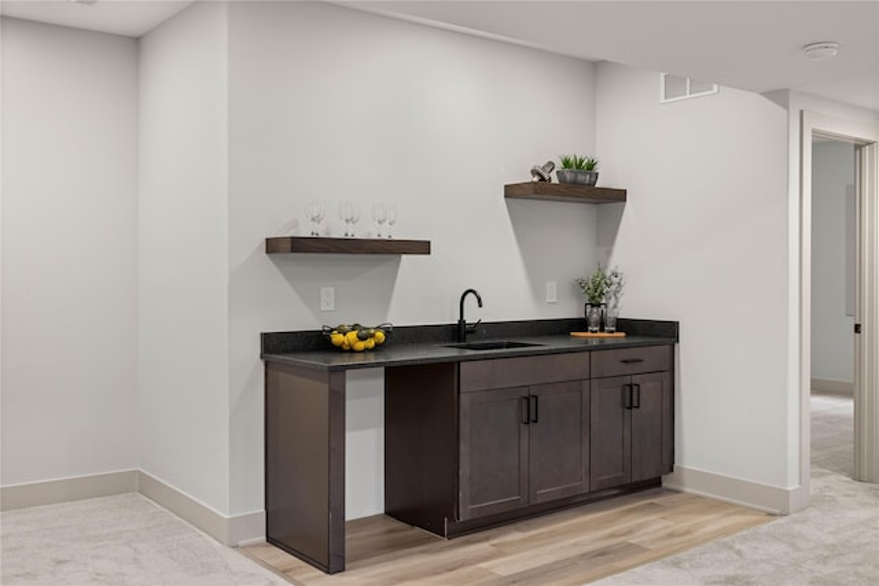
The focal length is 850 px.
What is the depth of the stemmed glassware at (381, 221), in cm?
419.1
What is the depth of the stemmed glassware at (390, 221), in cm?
421.1
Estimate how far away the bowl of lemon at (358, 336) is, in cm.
400.8
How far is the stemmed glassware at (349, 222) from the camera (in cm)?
410.5
